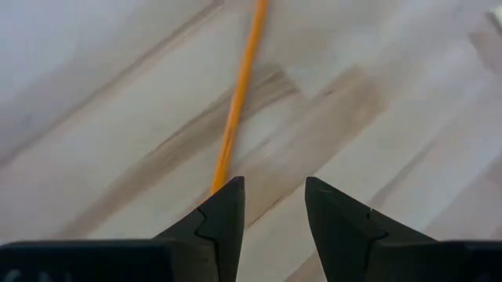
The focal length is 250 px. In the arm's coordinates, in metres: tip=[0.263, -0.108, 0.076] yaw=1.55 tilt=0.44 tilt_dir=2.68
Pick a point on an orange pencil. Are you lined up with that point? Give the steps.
Orange pencil: pixel (225, 148)
Going straight down, the gripper lands at: (247, 175)
Offset right in the image: about -0.015 m
Offset up in the image: about 0.020 m
Image right, in the arm's axes = (cos(yaw), sin(yaw)) = (cos(1.55), sin(1.55)) = (0.021, 1.000)
Image up, in the arm's axes = (-sin(yaw), cos(yaw)) = (-1.000, 0.021)
Move = offset right * image right + offset up * image up = -0.015 * (0.021, 1.000) + 0.020 * (-1.000, 0.021) = (-0.020, -0.015) m
Goal = tip + move = (0.263, -0.108) + (-0.020, -0.015) = (0.243, -0.123) m
Distance to move = sqrt((-0.020)^2 + (-0.015)^2) = 0.025 m
Lined up (within 0.02 m)? 0.025 >= 0.02, so no
